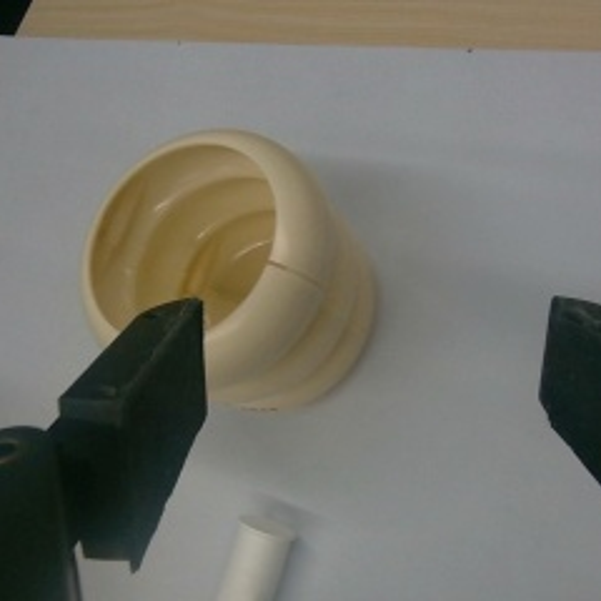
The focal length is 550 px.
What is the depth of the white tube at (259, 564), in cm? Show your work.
Real size ≈ 2.1 cm
Opposite edges: (234, 556), (282, 572)
Size in the image = √((282 − 234)² + (572 − 556)²) = 51 px
Depth = focal length × real size / size in the image = 550 × 2.1 / 51 = 22.6 cm
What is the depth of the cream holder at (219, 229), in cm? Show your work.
Real size ≈ 12.3 cm
Opposite edges: (105, 200), (366, 333)
Size in the image = √((366 − 105)² + (333 − 200)²) = 293 px
Depth = focal length × real size / size in the image = 550 × 12.3 / 293 = 23.1 cm
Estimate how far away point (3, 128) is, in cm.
40.3
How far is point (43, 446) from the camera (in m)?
0.067
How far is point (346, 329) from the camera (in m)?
0.226
